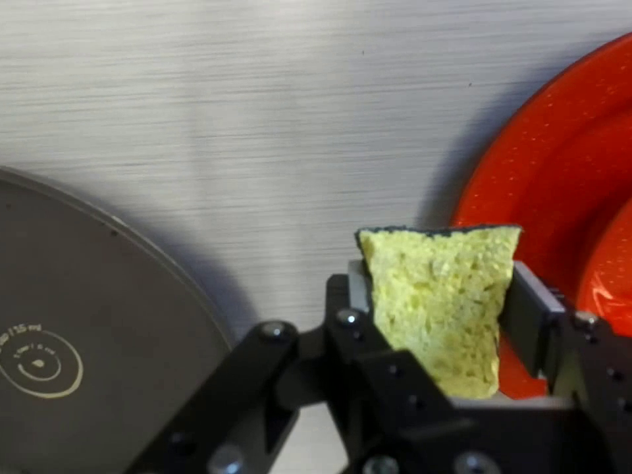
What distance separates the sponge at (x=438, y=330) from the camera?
15.7 centimetres

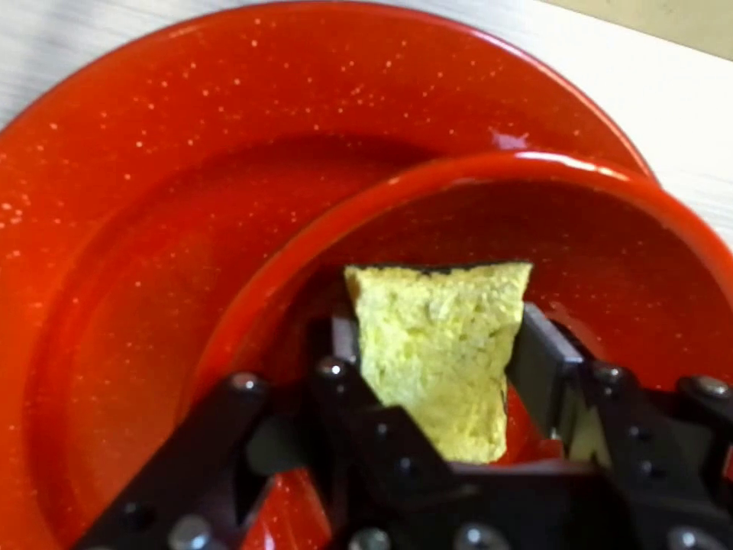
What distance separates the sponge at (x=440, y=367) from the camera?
15.6 centimetres

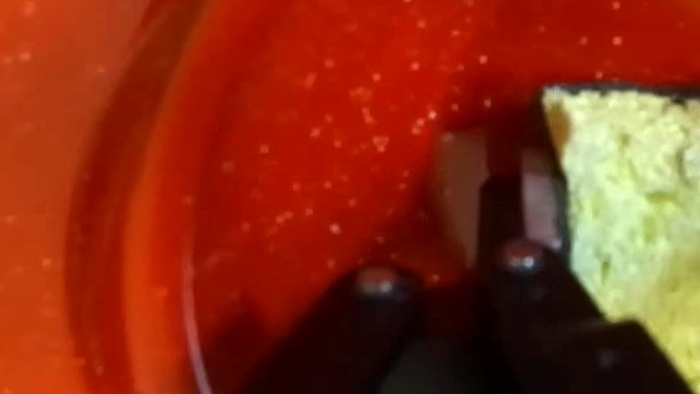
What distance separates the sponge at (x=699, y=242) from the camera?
14.9 centimetres

